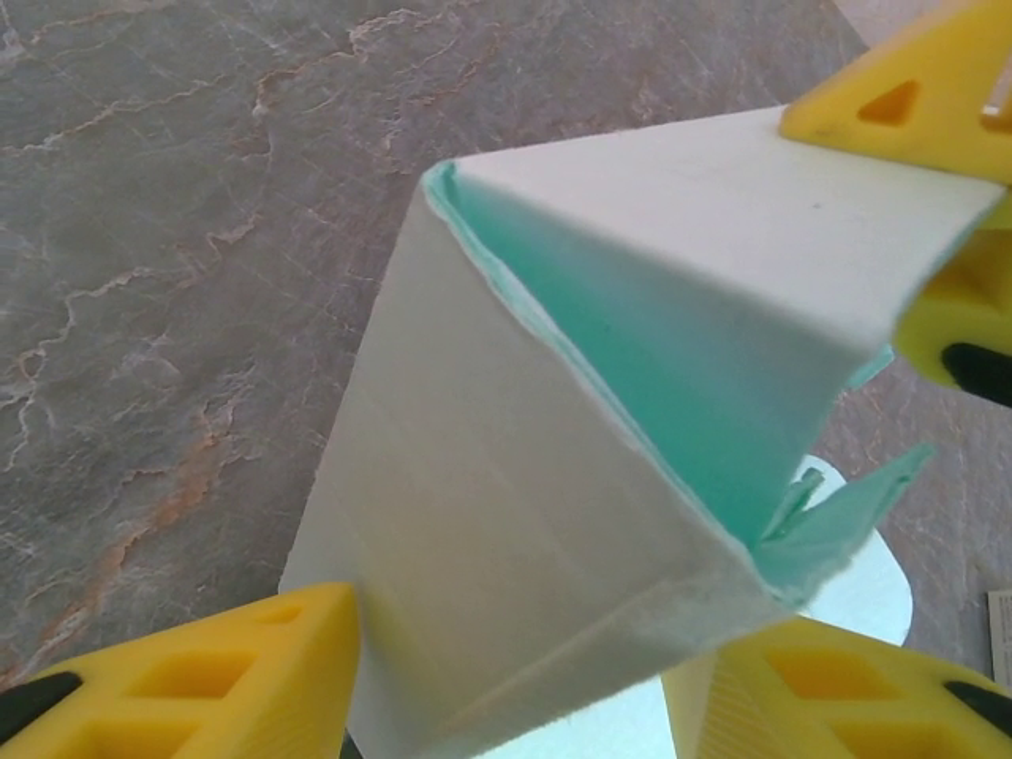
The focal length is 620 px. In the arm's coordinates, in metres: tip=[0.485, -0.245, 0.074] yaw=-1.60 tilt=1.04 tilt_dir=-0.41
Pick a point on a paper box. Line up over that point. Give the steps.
Paper box: at (522, 524)
Going straight down, the gripper lands at: (373, 640)
Gap right in the image ≈ -0.020 m, after correcting for the viewing angle (in raw pixels, the point is right of the landing spot)
Gap up in the image ≈ 0.002 m
Image right, in the arm's axes = (cos(yaw), sin(yaw)) = (cos(-1.60), sin(-1.60)) = (-0.029, -1.000)
Image up, in the arm's axes = (-sin(yaw), cos(yaw)) = (1.000, -0.029)
Move = gap right × image right + gap up × image up = -0.020 × (-0.029, -1.000) + 0.002 × (1.000, -0.029) = (0.003, 0.020) m
Target = tip + move = (0.485, -0.245) + (0.003, 0.020) = (0.488, -0.225) m
Distance to move = √(0.003² + 0.020²) = 0.02022 m
Lined up to begin with (within 0.02 m)? 0.02022 ≥ 0.02, so no
